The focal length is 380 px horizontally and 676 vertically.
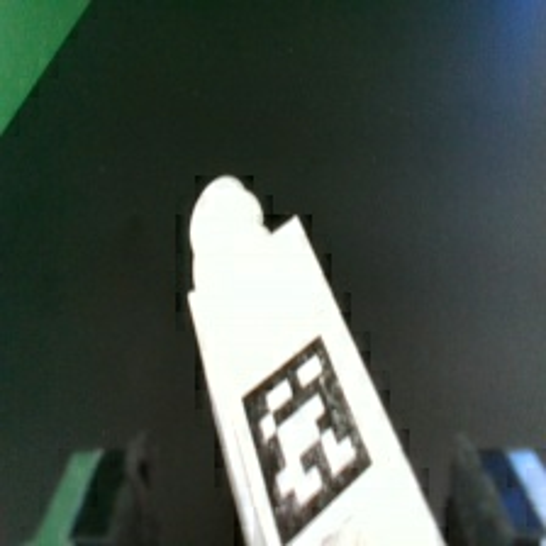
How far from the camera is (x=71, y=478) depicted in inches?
2.84

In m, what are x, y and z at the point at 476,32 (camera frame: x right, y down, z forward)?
(0.094, -0.062, 0.181)

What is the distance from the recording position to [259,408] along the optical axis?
3.18 inches

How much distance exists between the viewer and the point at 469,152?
150mm

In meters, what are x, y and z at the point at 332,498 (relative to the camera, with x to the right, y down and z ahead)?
(0.010, 0.024, 0.072)

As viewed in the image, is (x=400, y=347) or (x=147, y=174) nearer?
(x=400, y=347)

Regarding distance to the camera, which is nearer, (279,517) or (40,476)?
(279,517)

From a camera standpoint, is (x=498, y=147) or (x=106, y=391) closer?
(x=106, y=391)

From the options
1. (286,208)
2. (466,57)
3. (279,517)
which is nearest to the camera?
(279,517)

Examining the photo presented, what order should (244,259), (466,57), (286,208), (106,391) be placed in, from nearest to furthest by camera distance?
(244,259) → (106,391) → (286,208) → (466,57)

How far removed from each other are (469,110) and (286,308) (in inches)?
4.38

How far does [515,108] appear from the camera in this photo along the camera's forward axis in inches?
6.23

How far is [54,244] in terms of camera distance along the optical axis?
0.484 ft

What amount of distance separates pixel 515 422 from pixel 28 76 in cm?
22.2

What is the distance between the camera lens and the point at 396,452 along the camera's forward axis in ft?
0.25

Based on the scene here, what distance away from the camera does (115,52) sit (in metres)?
0.20

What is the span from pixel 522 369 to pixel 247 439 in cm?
8.5

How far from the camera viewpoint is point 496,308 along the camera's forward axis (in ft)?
0.40

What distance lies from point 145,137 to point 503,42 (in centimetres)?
16.4

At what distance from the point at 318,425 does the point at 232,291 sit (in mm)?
29

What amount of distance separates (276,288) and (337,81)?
0.324ft

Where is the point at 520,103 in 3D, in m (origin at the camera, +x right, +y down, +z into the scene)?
(0.100, -0.038, 0.159)

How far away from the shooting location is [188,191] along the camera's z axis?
0.504 ft
